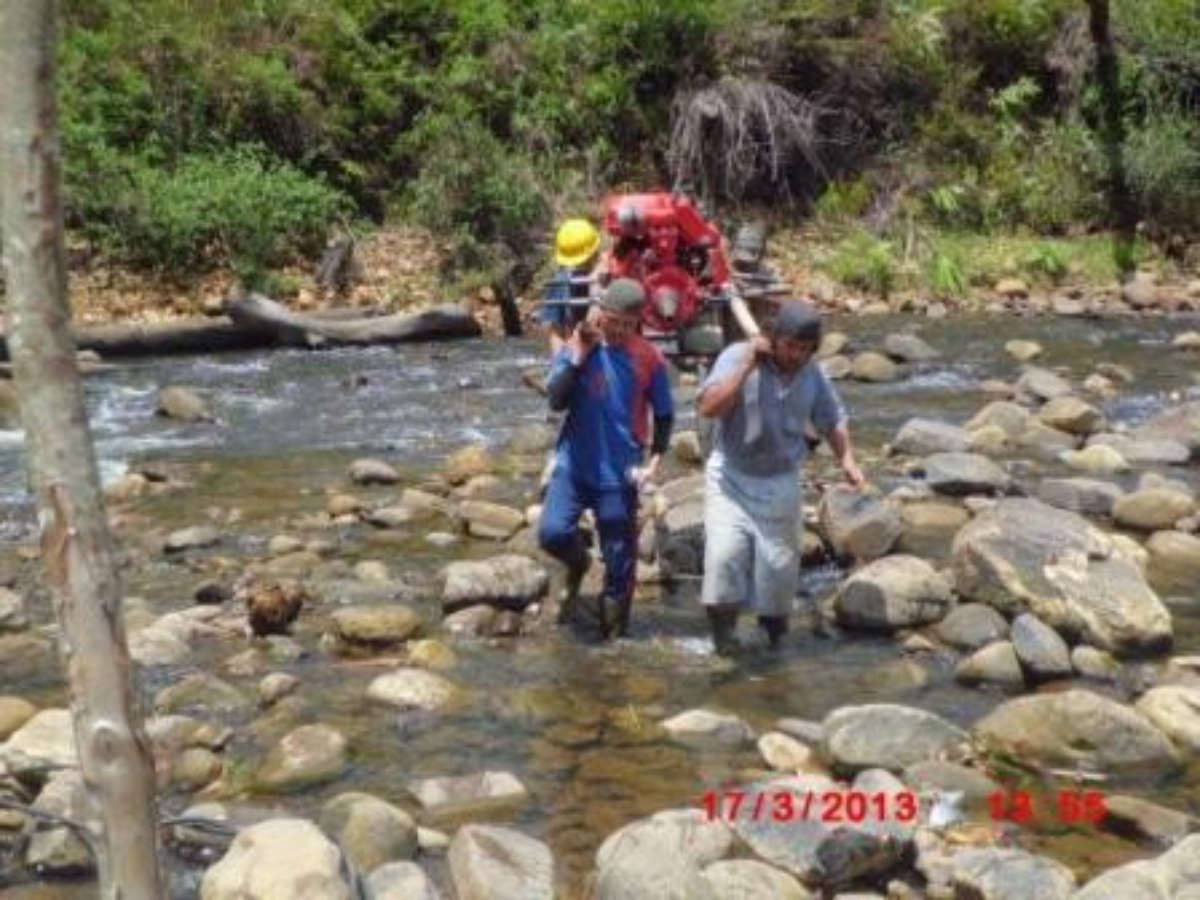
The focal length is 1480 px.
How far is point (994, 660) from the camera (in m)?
5.727
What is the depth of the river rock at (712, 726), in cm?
523.0
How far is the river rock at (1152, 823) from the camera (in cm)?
442.6
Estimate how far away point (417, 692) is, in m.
5.574
